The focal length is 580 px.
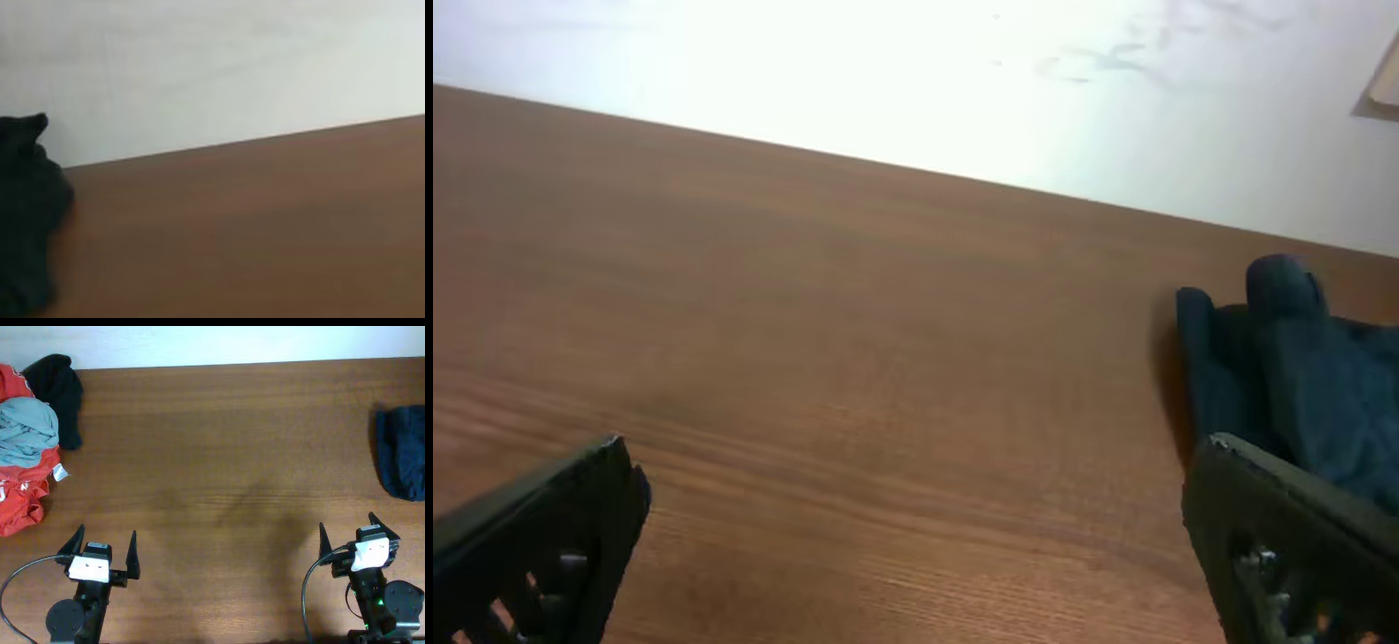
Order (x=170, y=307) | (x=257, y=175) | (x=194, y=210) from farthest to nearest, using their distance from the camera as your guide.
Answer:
(x=257, y=175)
(x=194, y=210)
(x=170, y=307)

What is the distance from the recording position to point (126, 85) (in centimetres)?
60.7

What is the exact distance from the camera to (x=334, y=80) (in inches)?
24.25

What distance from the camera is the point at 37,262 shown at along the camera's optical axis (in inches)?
17.17

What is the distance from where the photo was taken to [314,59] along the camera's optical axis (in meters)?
0.606

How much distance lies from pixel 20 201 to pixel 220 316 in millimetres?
212

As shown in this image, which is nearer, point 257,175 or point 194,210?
point 194,210

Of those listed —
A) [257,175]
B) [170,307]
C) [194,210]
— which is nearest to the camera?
[170,307]

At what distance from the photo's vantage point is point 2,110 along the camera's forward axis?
61.0 cm

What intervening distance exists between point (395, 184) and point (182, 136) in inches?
9.40

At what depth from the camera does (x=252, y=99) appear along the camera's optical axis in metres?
0.620

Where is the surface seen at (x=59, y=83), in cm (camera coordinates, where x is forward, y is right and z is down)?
(60.3, -15.0, -7.4)

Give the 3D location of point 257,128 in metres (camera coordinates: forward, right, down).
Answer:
(0.634, 0.051, -0.033)

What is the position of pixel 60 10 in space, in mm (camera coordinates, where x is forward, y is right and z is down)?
(574, -140, -139)

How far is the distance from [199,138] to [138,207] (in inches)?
5.23

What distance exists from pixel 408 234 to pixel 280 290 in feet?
0.382

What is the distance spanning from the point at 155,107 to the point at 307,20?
180mm

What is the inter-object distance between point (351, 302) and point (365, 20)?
13.13 inches

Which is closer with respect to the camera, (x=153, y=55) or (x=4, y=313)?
(x=4, y=313)

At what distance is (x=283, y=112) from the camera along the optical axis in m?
0.628

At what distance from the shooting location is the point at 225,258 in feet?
1.438

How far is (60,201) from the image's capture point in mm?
530

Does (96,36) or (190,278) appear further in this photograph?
(96,36)
